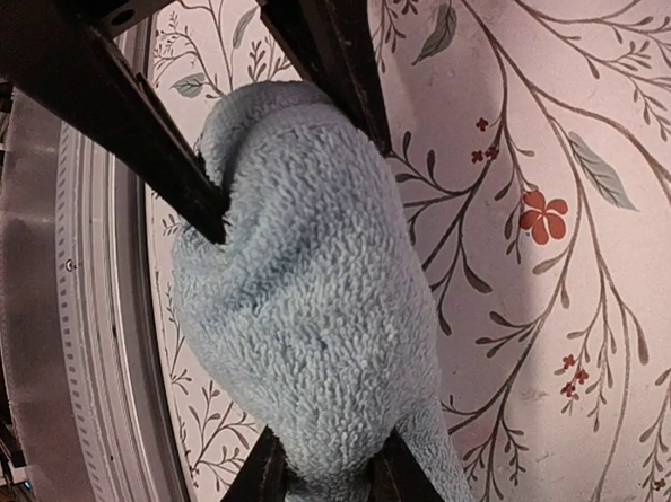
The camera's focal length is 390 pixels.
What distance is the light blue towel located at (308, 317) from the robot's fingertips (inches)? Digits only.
1.7
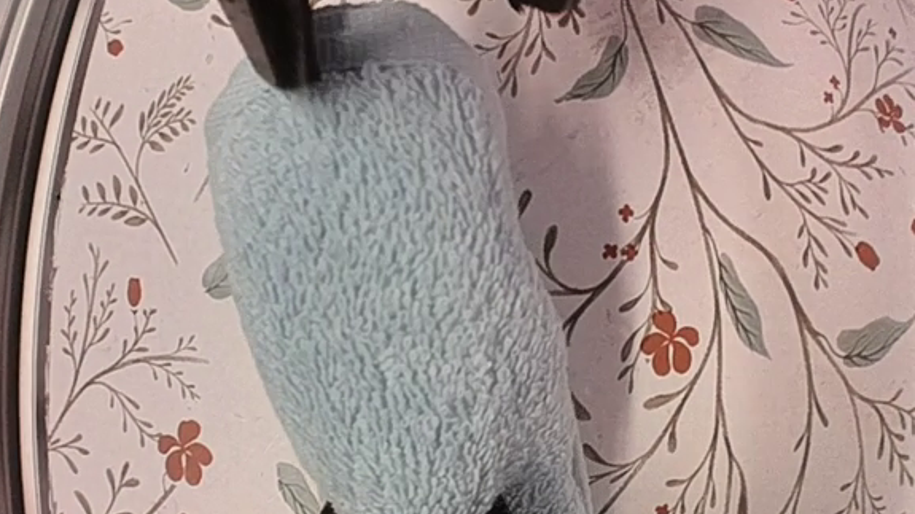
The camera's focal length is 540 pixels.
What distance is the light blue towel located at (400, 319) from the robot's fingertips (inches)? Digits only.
1.8
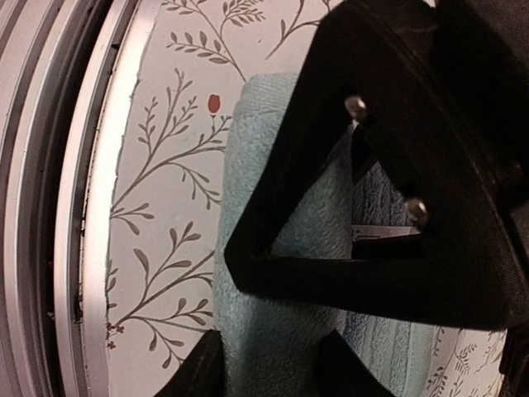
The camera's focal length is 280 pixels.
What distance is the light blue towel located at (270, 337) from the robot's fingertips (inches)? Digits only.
0.8
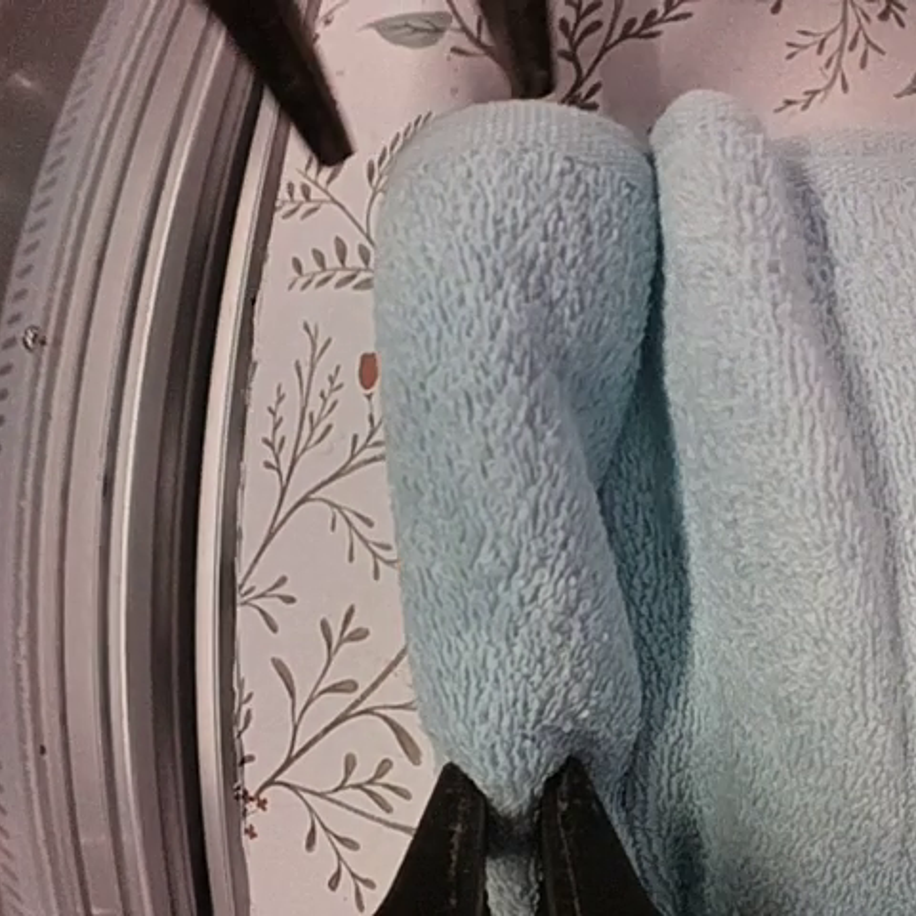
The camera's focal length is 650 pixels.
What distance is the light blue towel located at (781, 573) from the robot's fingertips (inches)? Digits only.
2.1
